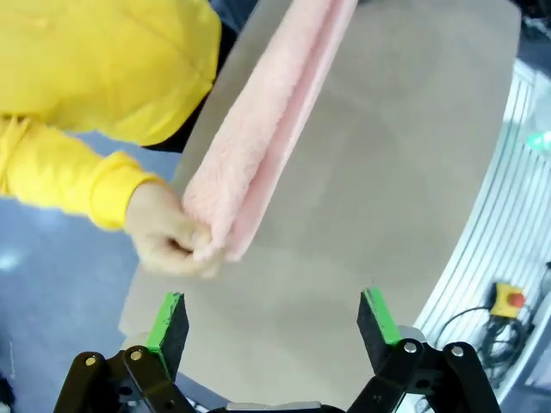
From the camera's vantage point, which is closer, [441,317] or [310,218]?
[310,218]

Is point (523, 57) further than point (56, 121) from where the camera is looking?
Yes

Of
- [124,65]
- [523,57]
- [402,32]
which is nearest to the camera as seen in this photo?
[124,65]

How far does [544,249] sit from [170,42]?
1035 mm

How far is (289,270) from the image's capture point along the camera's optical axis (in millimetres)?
617

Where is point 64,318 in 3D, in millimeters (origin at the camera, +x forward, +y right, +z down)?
(1766, -1493, 759)

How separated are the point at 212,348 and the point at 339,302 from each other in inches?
11.89

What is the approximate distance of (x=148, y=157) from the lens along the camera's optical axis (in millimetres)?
1613

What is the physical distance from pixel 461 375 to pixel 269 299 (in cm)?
56.6

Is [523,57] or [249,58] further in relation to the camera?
[523,57]

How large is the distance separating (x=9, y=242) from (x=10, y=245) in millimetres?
37

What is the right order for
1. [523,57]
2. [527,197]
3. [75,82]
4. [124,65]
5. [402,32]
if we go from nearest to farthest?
[75,82]
[124,65]
[402,32]
[527,197]
[523,57]

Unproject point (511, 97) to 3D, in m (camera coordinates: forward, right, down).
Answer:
(0.642, 0.650, -0.313)

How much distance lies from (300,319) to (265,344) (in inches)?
3.78

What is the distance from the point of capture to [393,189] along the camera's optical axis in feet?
1.90

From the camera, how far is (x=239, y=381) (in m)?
0.64

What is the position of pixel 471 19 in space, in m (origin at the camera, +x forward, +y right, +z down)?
(0.525, 0.457, -0.448)

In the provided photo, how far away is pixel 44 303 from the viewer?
5.899ft

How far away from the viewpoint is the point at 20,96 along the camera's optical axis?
1.058 ft

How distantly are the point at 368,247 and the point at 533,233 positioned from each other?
1.716 ft

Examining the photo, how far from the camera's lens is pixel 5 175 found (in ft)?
1.11

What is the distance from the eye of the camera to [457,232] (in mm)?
556

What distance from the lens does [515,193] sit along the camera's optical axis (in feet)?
2.13
